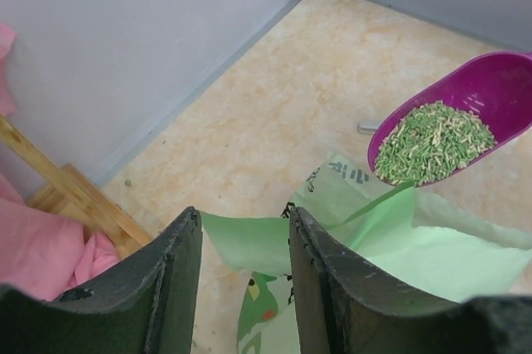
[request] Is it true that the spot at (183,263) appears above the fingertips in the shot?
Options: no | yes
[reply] no
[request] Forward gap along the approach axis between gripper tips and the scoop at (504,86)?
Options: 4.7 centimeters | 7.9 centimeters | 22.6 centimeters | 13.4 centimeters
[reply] 13.4 centimeters
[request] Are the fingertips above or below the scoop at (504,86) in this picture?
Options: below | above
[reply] below
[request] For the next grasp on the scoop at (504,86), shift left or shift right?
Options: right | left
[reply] right
